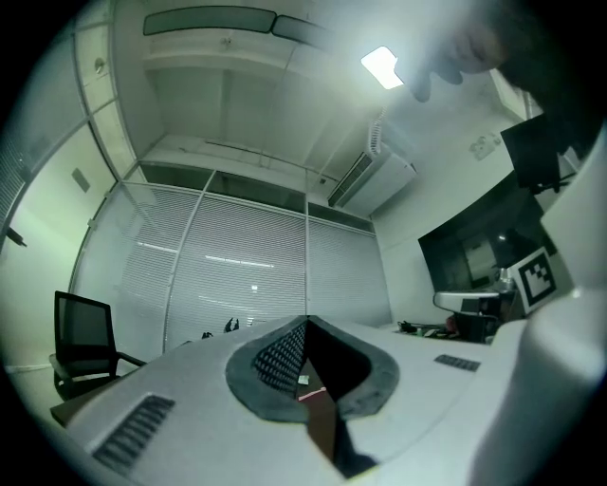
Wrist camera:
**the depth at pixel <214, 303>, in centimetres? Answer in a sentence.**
The z-distance from the camera to pixel <214, 303> is 107.3 centimetres.

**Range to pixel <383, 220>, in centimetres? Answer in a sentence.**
Measured from the camera, pixel <383, 220> is 228.2 centimetres away.

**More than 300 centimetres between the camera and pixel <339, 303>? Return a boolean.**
False

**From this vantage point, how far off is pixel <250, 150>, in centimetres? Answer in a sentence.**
The range from the camera to pixel <250, 150> is 201.2 centimetres.

